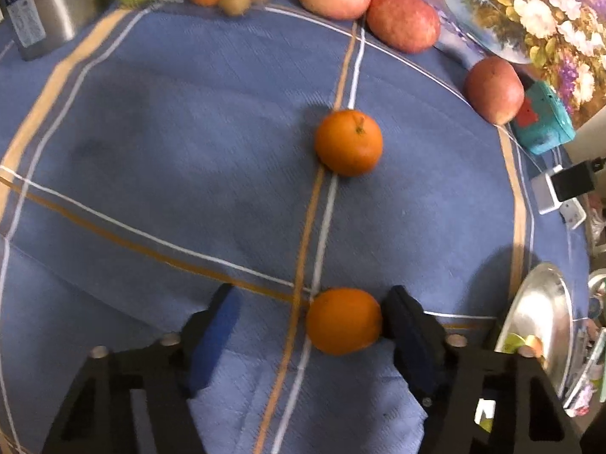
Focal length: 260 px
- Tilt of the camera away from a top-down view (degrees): 20°
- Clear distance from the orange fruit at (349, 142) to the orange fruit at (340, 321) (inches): 2.5 in
